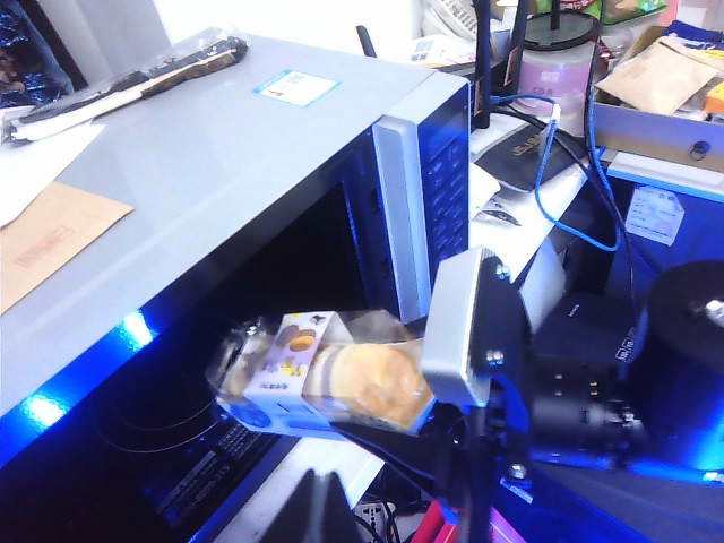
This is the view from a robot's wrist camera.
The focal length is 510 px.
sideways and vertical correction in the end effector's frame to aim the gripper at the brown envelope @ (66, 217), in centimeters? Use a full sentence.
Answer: In the tool frame, pointing the fingers straight at the brown envelope @ (66, 217) calls for a shift of 19.1 cm to the left and 5.2 cm down.
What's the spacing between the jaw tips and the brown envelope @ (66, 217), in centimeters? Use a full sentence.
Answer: The Euclidean distance from the gripper fingertips to the brown envelope @ (66, 217) is 31.4 cm.
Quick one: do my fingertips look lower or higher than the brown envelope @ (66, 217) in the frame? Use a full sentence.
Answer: The fingertips are lower in the frame.
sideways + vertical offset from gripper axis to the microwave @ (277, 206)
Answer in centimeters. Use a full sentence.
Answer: The alignment correction needed for the microwave @ (277, 206) in the gripper frame is 5.4 cm to the left and 4.4 cm down.
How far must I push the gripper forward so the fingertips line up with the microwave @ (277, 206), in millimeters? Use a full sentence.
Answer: In the pointing direction, the distance still to close between the jaws and the microwave @ (277, 206) is 246 mm.
